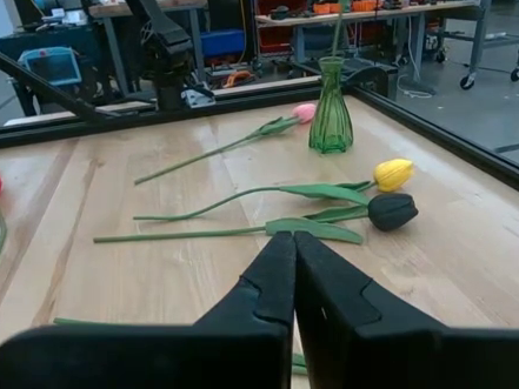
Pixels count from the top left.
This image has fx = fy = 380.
Could you estimate how far the leaf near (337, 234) is from the gripper's fingertips in each direction? Please give signed x, y, z in centimeters, where the axes are x right, y down, z forward.

(6.5, 3.5, 26.2)

How far and in which direction is the green vase from the gripper's fingertips? Give it as x, y, z in centimeters using camera axes x right, y down, z forward.

(9.2, -7.8, 42.6)

